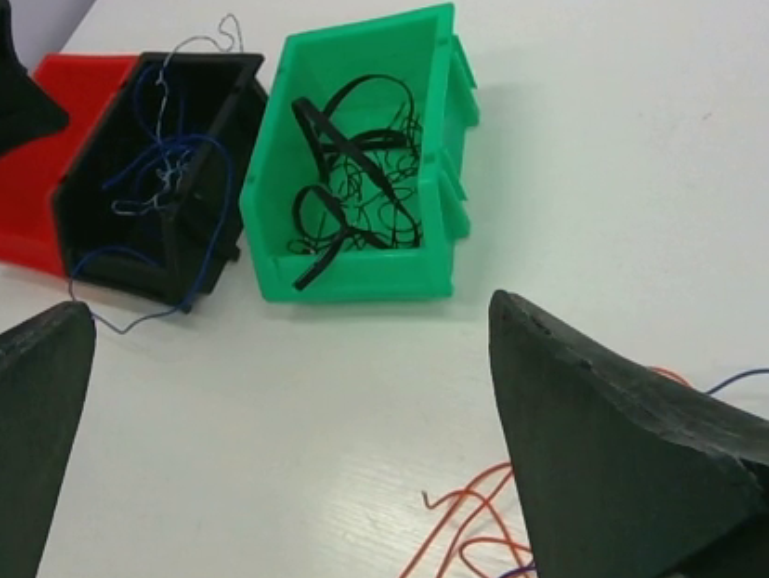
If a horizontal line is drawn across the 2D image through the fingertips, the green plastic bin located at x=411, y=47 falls above it.
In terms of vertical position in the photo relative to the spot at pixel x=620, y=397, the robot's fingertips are further up.
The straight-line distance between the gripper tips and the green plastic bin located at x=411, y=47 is 36 cm.
